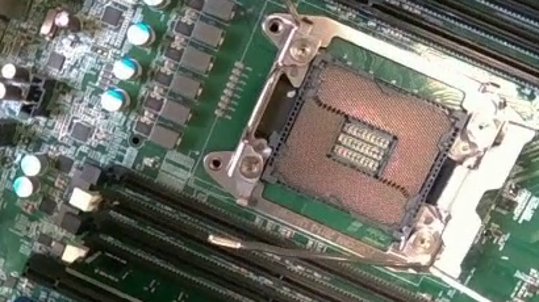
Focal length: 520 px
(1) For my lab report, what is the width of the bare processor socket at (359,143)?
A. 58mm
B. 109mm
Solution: A
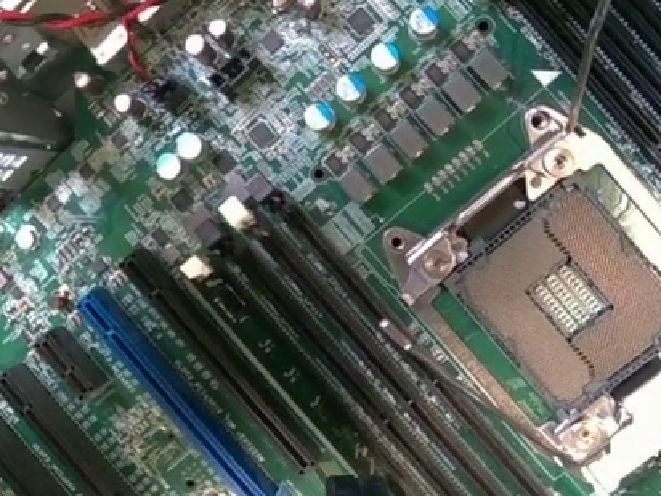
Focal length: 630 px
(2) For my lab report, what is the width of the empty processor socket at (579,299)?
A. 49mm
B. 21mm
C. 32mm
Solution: A
